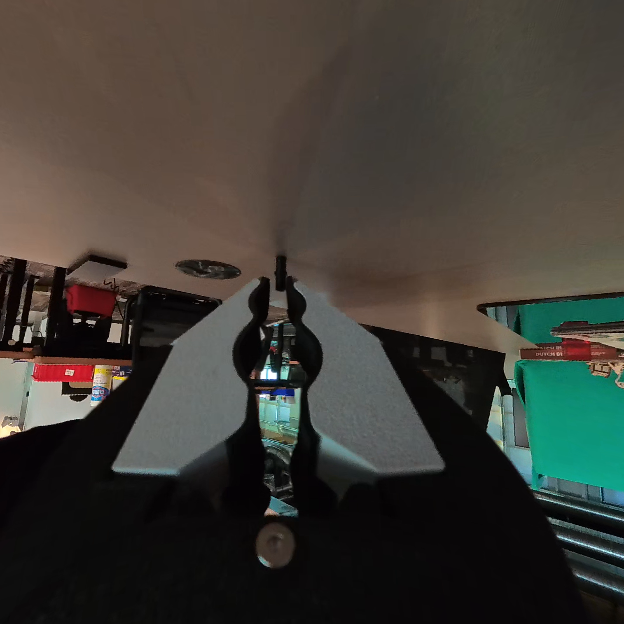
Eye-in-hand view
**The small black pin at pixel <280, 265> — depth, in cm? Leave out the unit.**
15.5

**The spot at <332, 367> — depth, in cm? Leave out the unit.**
8.8

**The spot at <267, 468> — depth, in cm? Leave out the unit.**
483.0

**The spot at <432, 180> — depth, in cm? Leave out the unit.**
9.5

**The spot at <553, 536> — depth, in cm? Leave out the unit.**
5.8

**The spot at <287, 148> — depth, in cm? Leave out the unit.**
8.0

